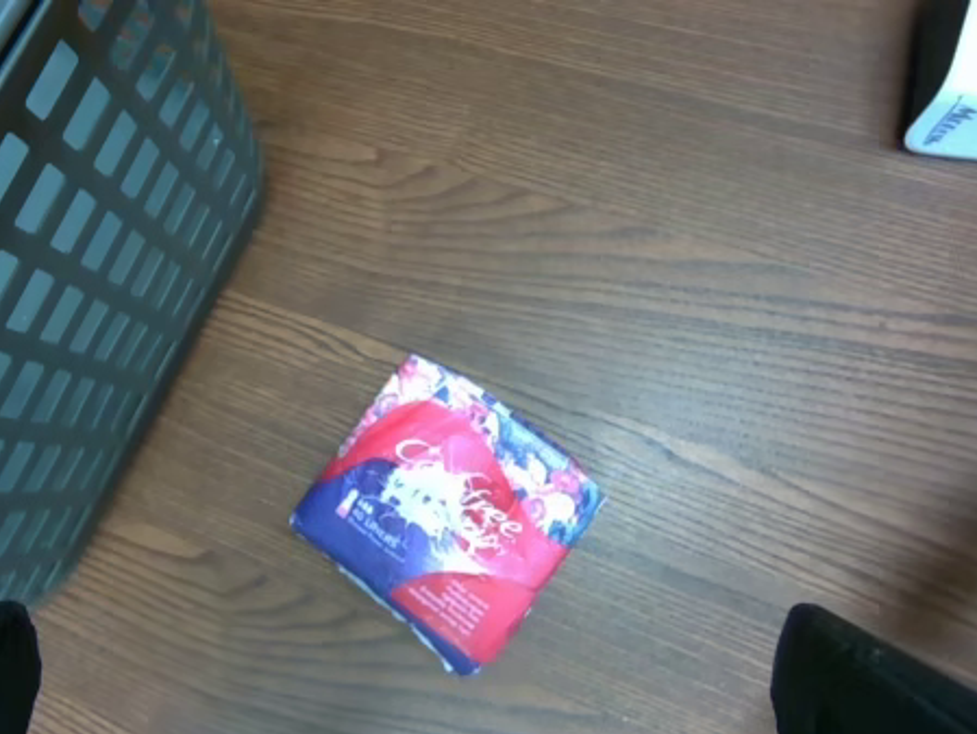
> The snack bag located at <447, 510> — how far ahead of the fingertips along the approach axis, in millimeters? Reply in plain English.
Counting only the direction the gripper points, the snack bag located at <447, 510> is ahead of the jaw tips by 234 millimeters.
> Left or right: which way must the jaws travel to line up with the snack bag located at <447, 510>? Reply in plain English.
From the hand's current position, the snack bag located at <447, 510> is to the right.
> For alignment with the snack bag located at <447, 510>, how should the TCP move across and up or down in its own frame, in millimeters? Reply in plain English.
The alignment correction needed for the snack bag located at <447, 510> in the gripper's own frame is 28 millimeters right and 145 millimeters down.
